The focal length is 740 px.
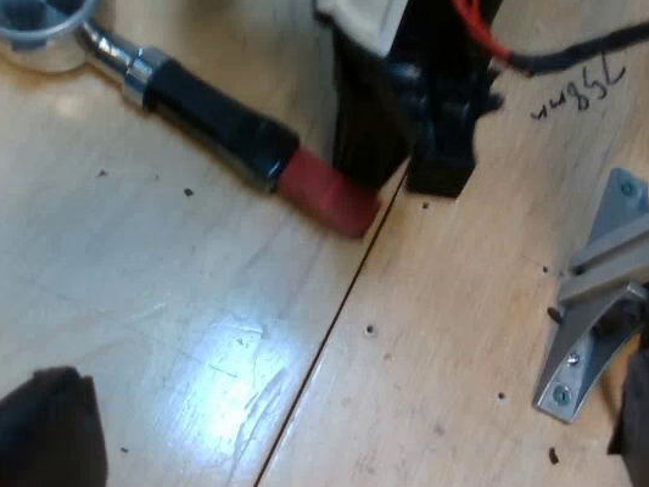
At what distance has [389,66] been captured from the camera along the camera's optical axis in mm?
261

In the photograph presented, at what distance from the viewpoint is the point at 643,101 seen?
0.41 metres

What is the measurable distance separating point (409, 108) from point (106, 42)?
15.9 centimetres

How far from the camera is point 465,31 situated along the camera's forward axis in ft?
0.84

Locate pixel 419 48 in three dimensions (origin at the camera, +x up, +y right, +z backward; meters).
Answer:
(0.069, 0.033, -0.260)

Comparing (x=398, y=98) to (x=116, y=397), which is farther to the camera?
(x=116, y=397)

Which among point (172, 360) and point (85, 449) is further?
point (172, 360)

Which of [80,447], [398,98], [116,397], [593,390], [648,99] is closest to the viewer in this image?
[80,447]

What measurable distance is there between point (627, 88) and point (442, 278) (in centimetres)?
16.4

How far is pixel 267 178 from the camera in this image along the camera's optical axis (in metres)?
0.34

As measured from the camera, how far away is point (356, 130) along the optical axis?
310 millimetres

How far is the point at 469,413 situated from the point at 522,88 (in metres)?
0.18

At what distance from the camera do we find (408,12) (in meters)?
0.25

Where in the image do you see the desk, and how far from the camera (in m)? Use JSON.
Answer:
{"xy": [192, 336], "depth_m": 0.329}

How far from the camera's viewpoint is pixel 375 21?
25.9cm

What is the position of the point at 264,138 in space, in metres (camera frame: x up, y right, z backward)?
(0.048, -0.027, -0.336)

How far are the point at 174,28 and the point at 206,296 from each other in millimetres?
136

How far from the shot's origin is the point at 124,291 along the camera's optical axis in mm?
329
